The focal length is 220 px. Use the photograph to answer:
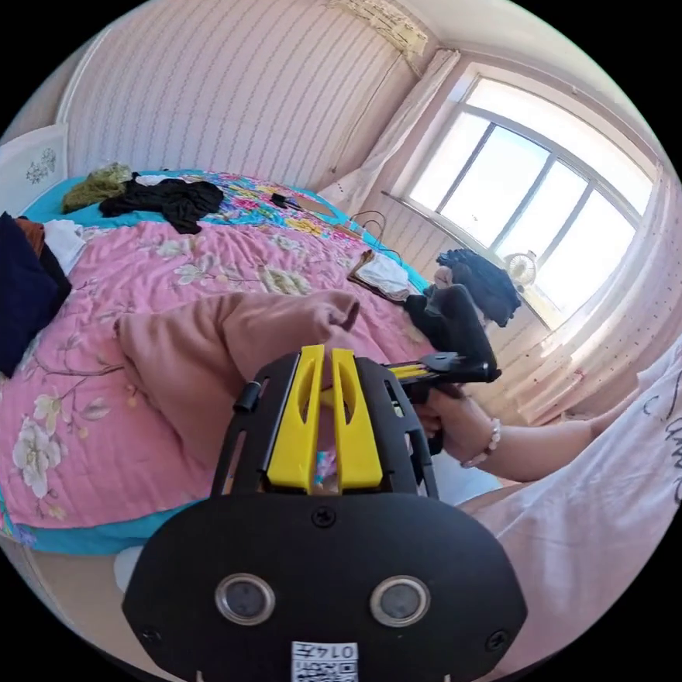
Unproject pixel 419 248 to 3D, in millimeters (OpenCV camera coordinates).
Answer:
(736, -860, 1859)

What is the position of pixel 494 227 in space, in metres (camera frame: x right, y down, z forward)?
(1.330, -0.981, 1.472)

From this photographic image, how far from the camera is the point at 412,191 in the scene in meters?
1.889

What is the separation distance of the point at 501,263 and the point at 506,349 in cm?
69.0

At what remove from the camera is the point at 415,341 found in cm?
75.6

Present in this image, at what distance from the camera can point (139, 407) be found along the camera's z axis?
24.6 cm

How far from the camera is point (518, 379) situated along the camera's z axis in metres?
1.389

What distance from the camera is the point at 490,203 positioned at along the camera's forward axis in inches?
56.27

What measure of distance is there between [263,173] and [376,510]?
226.1cm

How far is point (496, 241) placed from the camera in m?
1.475

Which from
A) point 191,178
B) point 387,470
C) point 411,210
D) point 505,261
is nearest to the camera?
point 387,470

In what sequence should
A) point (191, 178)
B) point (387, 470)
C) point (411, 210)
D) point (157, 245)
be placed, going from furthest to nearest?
point (411, 210), point (191, 178), point (157, 245), point (387, 470)

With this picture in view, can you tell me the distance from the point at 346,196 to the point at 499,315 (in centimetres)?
194.2

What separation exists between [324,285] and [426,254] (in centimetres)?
150.8

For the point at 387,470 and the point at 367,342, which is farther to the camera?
the point at 367,342

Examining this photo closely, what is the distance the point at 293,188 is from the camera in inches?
65.78

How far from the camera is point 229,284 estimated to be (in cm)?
53.8

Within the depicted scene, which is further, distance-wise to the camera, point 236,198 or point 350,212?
point 350,212

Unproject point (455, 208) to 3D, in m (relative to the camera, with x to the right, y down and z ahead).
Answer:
(1.082, -1.238, 1.676)

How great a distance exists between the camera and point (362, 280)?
2.941ft

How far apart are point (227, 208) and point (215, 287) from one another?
0.675 meters

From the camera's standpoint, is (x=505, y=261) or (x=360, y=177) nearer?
(x=505, y=261)

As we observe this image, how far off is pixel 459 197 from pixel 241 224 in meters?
1.921
